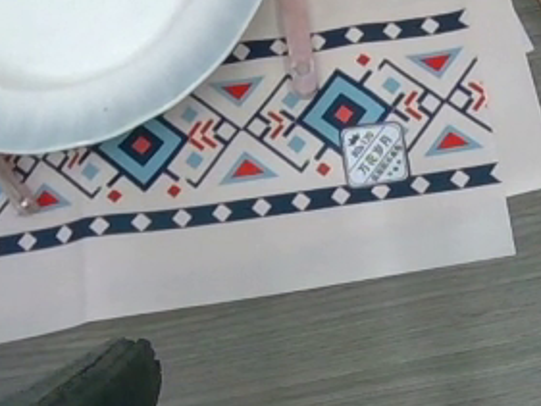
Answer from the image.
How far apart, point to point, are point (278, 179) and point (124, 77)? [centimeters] 7.9 centimeters.
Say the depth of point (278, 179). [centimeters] 35.2 centimeters.
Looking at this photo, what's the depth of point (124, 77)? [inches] 13.7 inches.
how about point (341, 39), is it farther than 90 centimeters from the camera No.
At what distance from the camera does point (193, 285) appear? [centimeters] 34.6 centimeters.
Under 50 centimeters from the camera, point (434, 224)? Yes.
